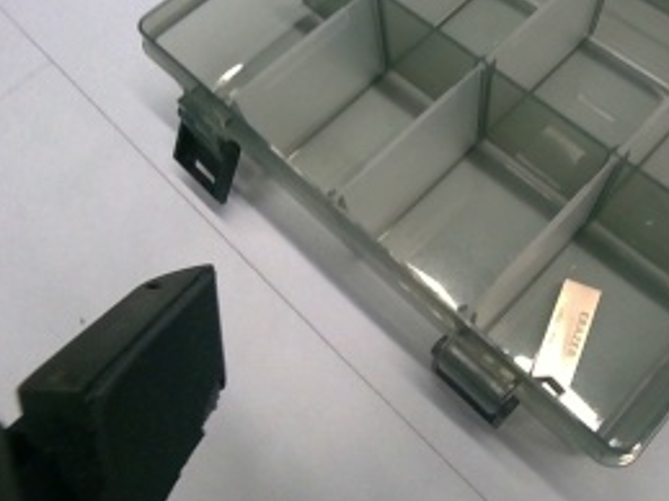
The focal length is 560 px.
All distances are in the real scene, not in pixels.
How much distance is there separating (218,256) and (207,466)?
70 millimetres

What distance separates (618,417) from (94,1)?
27.0 cm

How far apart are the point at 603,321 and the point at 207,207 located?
143 mm

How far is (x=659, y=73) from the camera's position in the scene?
0.650 feet

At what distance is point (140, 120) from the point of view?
0.769 feet

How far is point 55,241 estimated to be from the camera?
220mm

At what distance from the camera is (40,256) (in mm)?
218

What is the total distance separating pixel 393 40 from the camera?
0.200 meters

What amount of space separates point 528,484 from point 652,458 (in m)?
0.037

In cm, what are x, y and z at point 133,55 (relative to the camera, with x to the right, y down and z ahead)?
(-8.3, -8.1, 24.8)

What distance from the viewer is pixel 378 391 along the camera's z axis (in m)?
0.175

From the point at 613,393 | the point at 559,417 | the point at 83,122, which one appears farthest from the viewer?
the point at 83,122

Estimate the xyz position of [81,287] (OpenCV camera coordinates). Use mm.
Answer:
(-88, 14, 210)

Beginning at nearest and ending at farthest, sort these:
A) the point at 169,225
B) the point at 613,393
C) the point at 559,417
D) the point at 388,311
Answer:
the point at 559,417 → the point at 613,393 → the point at 388,311 → the point at 169,225

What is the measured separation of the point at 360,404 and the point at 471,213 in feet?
0.244

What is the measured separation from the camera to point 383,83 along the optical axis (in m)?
0.217

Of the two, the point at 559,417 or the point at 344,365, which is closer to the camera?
the point at 559,417

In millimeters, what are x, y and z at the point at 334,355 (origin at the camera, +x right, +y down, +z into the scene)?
(1, 34, 182)

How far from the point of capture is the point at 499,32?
0.219m

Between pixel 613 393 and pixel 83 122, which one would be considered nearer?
pixel 613 393

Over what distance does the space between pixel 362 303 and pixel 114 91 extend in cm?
14.0

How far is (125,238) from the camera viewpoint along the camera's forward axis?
0.214 metres

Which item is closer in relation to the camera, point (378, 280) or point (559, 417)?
point (559, 417)
